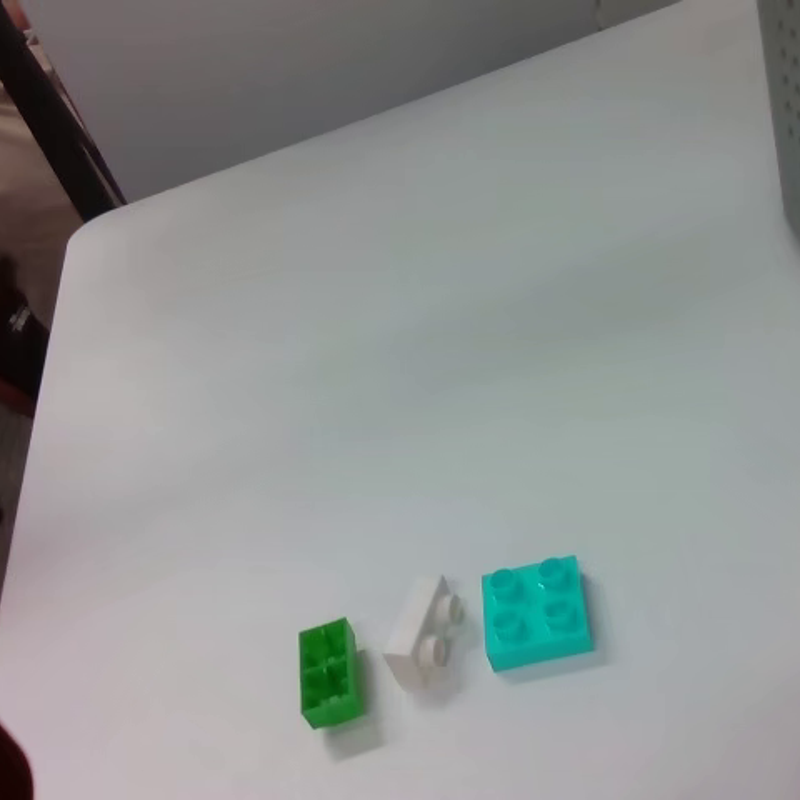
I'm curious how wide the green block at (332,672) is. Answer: About 1.9 cm.
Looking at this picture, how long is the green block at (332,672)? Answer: About 3.2 cm.
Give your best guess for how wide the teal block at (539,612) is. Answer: About 3.3 cm.
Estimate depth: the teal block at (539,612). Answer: About 31.1 cm.
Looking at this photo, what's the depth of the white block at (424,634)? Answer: About 31.1 cm.
